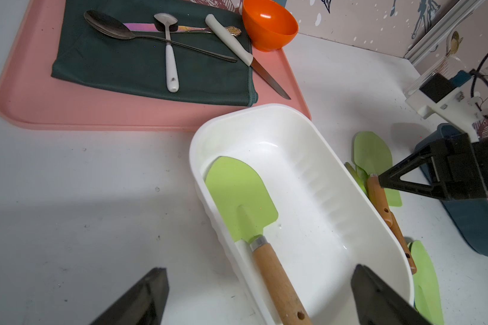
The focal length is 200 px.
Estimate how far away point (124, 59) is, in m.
0.27
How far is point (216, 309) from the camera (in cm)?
18.6
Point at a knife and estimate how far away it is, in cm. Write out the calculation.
Location: (217, 28)
Edges: (206, 16), (287, 99)
Span in the image = √((287 − 206)² + (99 − 16)²) = 116 px
Physical span ≈ 19.9 cm
Depth = focal length × physical span / span in the image = 200 × 19.9 / 116 = 34.3 cm
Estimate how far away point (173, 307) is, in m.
0.17
